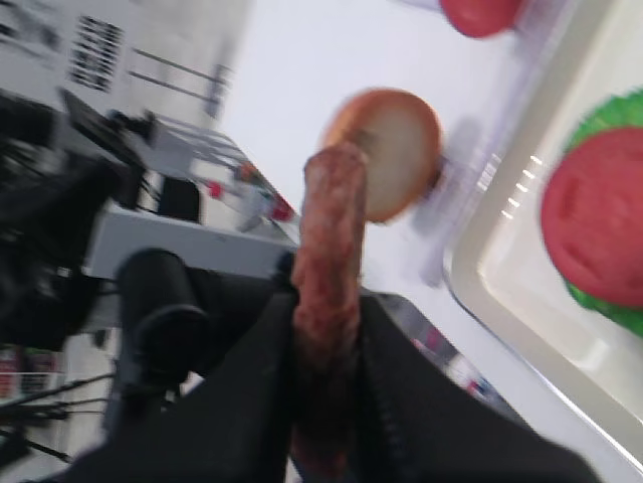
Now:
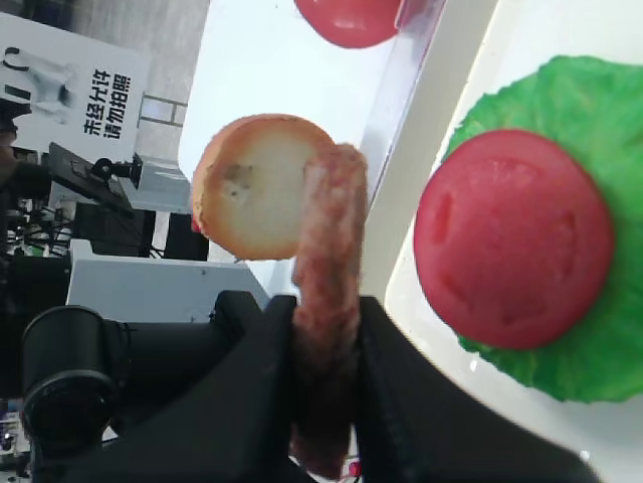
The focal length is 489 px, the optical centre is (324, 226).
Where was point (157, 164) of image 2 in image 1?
[166, 123]
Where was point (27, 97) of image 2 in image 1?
[12, 35]
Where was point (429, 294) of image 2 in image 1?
[552, 257]
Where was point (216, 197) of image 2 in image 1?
hidden
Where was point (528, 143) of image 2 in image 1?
out of view
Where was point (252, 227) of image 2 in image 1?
[368, 192]
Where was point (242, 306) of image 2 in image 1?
hidden
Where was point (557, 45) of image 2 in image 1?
out of view
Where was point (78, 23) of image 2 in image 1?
out of view
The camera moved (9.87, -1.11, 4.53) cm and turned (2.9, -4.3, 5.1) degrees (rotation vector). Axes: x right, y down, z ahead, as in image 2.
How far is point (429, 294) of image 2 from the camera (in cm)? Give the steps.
Same point in image 1: (552, 257)
Lens distortion: small
Corrected for the turn = (552, 257) rotated by (-2.9, 4.3, -5.1) degrees = (602, 261)
Shift in x = 602 - 429 = 173 px
Pixels from centre = 602 - 324 = 278 px
Depth = (focal length * move right - pixels from centre * move ahead) / shift = (489 * 9.87 - 278 * 4.53) / 173 = (4826.43 - 1259.34) / 173 = 3567.09 / 173 = 20.6 cm
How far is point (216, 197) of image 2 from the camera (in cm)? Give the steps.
Same point in image 1: hidden, so can't triangulate
Depth by eye: about 28.0 cm
